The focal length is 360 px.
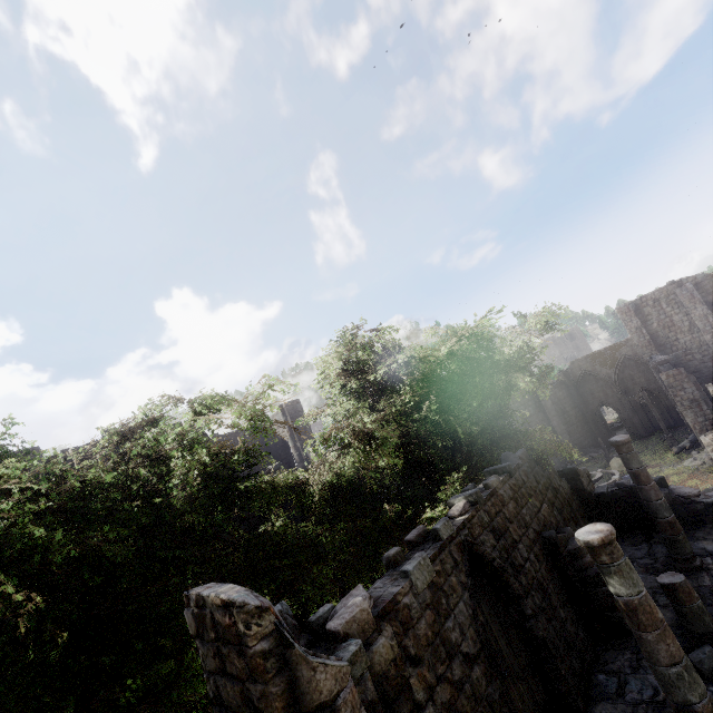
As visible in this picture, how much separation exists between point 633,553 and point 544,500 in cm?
436

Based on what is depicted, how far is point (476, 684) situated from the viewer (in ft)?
19.2

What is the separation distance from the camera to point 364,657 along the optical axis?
436 centimetres

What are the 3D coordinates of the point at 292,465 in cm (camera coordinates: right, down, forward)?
(-505, 856, 2808)

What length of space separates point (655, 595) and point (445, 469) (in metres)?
6.49

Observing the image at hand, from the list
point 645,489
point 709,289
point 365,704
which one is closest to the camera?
point 365,704

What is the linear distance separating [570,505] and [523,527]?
4653mm

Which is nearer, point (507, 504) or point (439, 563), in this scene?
point (439, 563)

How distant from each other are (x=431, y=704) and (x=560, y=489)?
9761mm

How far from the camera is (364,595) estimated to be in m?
5.32

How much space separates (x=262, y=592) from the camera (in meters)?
9.04

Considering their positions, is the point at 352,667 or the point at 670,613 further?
the point at 670,613

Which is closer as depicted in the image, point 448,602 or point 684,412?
point 448,602

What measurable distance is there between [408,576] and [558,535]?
6.46 m

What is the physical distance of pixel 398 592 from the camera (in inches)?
220

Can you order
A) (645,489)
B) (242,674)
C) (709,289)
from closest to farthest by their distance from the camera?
(242,674) < (645,489) < (709,289)

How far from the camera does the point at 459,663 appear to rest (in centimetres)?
580

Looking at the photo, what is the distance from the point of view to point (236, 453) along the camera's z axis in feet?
24.5

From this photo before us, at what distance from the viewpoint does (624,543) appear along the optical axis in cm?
1292

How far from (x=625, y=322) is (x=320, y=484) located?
39.8 m

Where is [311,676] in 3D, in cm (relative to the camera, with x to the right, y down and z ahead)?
(-46, 327, 364)

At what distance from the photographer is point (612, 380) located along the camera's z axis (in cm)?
3869

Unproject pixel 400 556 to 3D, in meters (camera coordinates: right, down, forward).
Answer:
(0.83, 3.76, 6.71)
